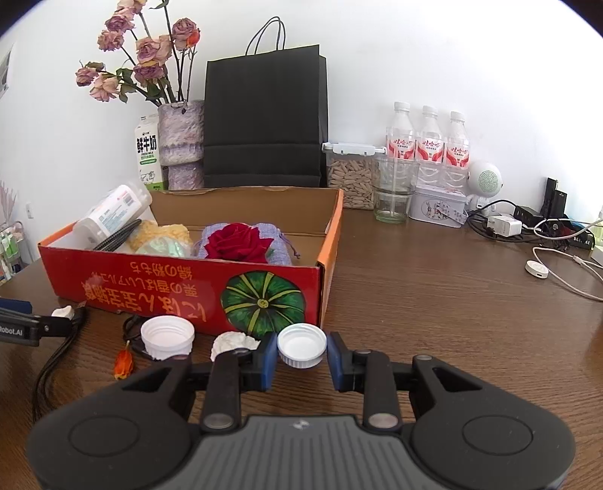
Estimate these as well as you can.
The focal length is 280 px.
Depth-wise, which is further back, the spot at pixel [369, 256] or the white cap at pixel [301, 345]? Answer: spot at pixel [369, 256]
If I drew a straight line from the white cap at pixel [301, 345] to the spot at pixel [453, 320], how long would it be (millimetres)? Just the number. Answer: 172
distance from camera to the box at pixel [189, 290] (millimetres)? Just the number. Answer: 189
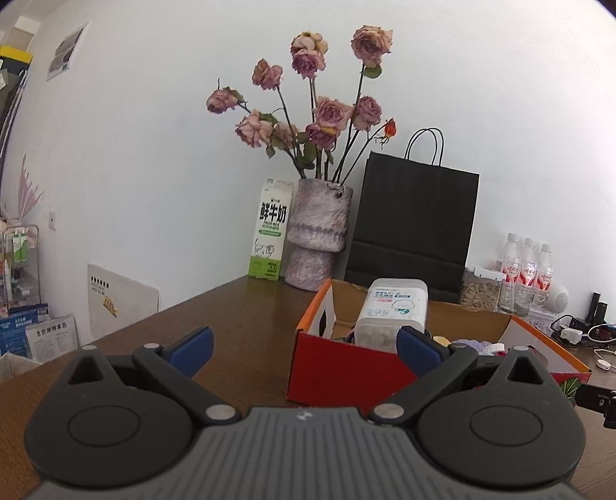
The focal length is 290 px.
Depth-wise, which is further back, the milk carton at pixel [272, 231] or the tub at pixel [392, 314]? Answer: milk carton
If I drew a straight line from the milk carton at pixel [272, 231] to the spot at pixel [326, 147], how long would it be (millimetres)? Just the number. Answer: 225
distance from camera to the spot at pixel [189, 152] (millimetres)? Just the number. Answer: 776
